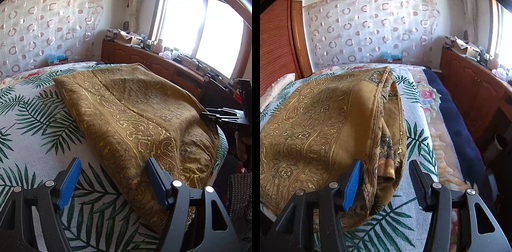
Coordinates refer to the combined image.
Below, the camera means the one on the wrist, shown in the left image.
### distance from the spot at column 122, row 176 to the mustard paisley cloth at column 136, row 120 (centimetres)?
approximately 7.9 centimetres

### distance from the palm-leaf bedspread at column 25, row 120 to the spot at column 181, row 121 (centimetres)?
approximately 25.1 centimetres

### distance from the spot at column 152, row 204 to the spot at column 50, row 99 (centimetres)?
approximately 22.9 centimetres

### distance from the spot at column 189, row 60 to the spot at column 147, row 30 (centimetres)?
approximately 83.1 centimetres

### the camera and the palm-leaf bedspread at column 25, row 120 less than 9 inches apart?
yes

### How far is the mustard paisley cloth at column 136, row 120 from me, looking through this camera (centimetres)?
approximately 16.1 centimetres

